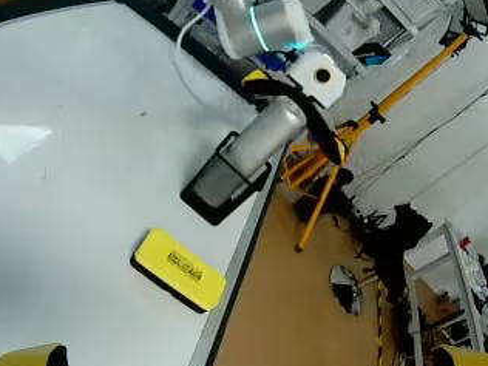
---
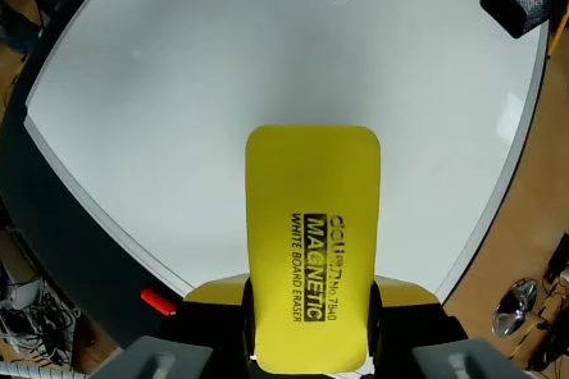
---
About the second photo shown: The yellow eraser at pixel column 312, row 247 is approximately 0.046 meters in width.
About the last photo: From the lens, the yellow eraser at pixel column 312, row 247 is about 0.088 meters away.
